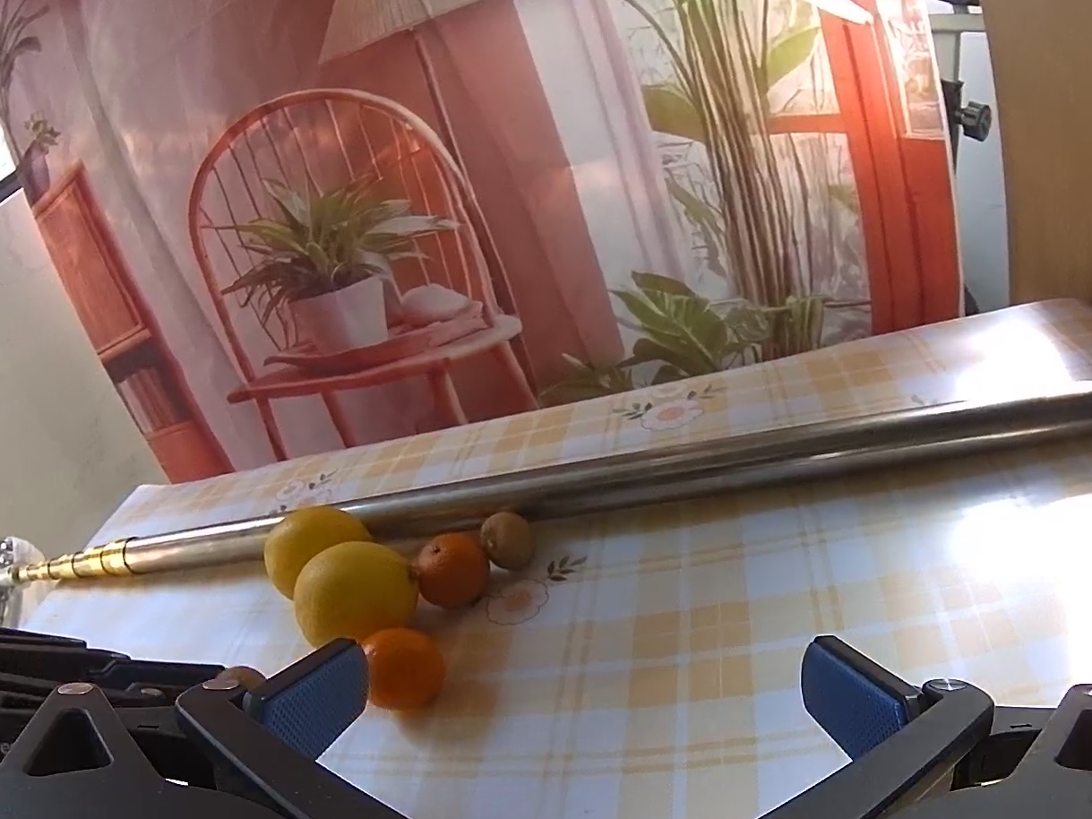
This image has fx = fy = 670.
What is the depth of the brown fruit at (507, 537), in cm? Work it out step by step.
Real span ≈ 2.8 cm
Opposite edges: (507, 512), (507, 569)
Span in pixels = 569 - 512 = 57 px
Distance from the camera = focal length * real span / span in pixels = 670 * 2.8 / 57 = 32.9 cm
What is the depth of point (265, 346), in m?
0.83
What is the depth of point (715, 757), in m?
0.22
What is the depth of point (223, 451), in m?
0.95
